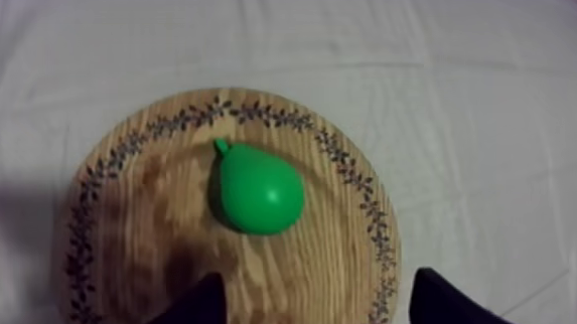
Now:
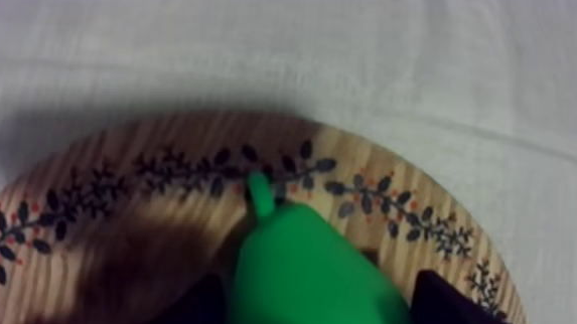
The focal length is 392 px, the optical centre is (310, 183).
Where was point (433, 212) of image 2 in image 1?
[285, 111]
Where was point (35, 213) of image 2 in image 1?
[106, 162]
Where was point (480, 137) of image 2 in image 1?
[309, 69]
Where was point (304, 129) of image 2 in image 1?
[213, 91]
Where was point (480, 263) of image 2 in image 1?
[320, 129]
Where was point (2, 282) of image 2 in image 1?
[95, 199]
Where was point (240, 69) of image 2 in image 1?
[177, 75]
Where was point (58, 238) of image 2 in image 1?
[120, 169]
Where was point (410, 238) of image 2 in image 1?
[277, 126]
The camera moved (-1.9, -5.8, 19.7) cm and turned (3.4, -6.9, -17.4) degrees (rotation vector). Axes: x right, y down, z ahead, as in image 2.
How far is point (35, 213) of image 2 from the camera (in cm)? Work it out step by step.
Match in image 1: (106, 162)
Lens distortion: too large to triangulate
Depth by eye ~ 12.5 cm
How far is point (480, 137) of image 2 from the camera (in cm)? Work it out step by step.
Match in image 1: (309, 69)
Lens distortion: too large to triangulate
Depth by eye ~ 21.0 cm
